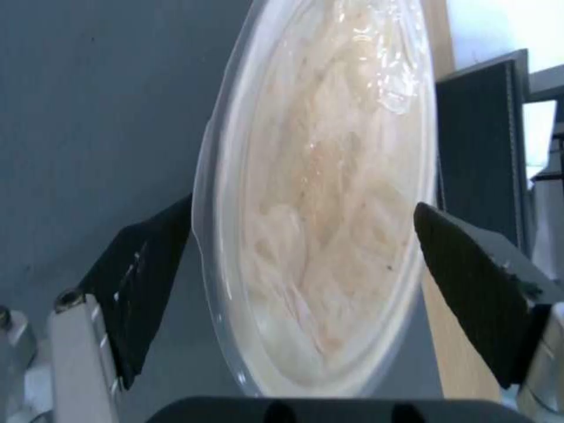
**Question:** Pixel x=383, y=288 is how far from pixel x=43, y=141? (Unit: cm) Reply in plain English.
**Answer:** Best guess: 16.8cm.

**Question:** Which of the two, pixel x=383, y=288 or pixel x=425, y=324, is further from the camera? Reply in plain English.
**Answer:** My answer is pixel x=425, y=324.

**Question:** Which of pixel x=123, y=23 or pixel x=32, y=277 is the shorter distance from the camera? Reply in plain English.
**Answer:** Pixel x=32, y=277 is closer.

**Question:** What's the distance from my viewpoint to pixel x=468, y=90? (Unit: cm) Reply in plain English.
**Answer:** Pixel x=468, y=90 sits about 32.8cm away.

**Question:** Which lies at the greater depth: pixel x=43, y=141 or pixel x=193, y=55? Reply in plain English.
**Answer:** Pixel x=193, y=55 is farther.

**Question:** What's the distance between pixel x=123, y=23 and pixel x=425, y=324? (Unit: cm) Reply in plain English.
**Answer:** They're about 36.3cm apart.

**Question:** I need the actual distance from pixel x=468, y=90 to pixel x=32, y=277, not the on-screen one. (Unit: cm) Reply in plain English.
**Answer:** Just about 40.1cm.

